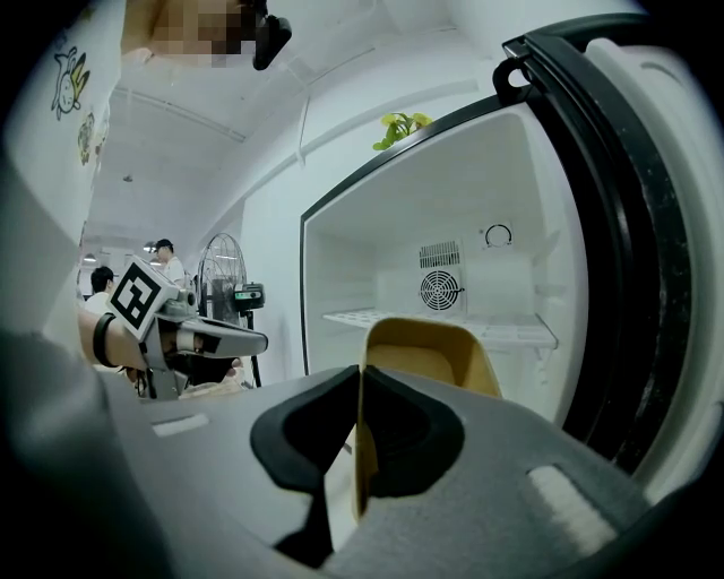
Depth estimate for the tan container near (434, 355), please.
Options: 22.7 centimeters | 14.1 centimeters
14.1 centimeters
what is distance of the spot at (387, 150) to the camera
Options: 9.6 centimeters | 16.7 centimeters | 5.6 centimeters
16.7 centimeters
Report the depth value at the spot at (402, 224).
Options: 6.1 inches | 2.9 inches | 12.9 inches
12.9 inches
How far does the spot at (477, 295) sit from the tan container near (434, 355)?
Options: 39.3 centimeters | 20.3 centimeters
20.3 centimeters
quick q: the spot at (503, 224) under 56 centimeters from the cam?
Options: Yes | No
Yes
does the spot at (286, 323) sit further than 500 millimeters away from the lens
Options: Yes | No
Yes
